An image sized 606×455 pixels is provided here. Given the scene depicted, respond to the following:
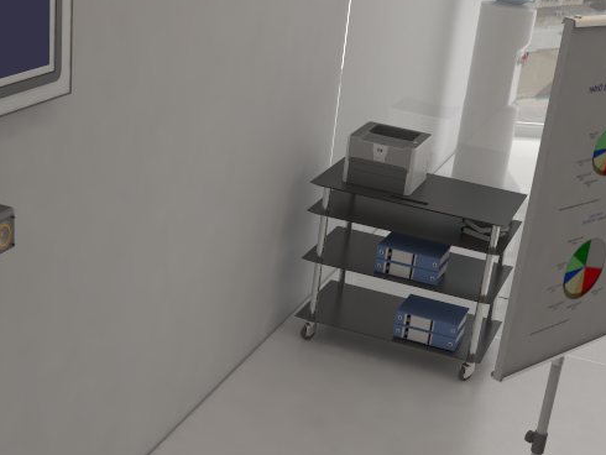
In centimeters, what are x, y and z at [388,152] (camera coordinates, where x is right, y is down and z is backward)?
(41, -36, -531)

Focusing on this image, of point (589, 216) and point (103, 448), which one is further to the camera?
point (103, 448)

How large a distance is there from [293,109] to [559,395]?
1926 mm

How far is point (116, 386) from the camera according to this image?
4.10m

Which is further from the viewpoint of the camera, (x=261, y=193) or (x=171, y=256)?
(x=261, y=193)

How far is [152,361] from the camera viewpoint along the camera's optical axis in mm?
4365

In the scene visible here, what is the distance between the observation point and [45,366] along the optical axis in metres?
3.57

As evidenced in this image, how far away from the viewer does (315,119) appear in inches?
222

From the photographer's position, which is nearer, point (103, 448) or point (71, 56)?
point (71, 56)

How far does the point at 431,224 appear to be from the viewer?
5.43 m

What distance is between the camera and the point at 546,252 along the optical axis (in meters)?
3.14

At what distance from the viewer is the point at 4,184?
10.3 ft

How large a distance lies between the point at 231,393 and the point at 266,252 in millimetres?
733

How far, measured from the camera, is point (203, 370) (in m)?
4.91

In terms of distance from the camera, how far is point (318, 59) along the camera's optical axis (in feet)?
18.0

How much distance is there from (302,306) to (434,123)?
1241 millimetres

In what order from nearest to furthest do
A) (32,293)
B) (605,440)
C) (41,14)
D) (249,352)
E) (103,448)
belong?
1. (41,14)
2. (32,293)
3. (103,448)
4. (605,440)
5. (249,352)

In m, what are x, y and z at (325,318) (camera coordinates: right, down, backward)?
(0.12, 0.47, -5.63)

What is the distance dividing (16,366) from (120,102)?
93cm

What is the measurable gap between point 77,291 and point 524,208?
9.14 ft

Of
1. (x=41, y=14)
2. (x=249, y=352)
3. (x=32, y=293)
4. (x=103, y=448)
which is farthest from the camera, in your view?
(x=249, y=352)

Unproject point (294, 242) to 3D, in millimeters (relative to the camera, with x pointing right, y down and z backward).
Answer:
(-41, 83, -5765)

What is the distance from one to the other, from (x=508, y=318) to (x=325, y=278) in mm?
3100
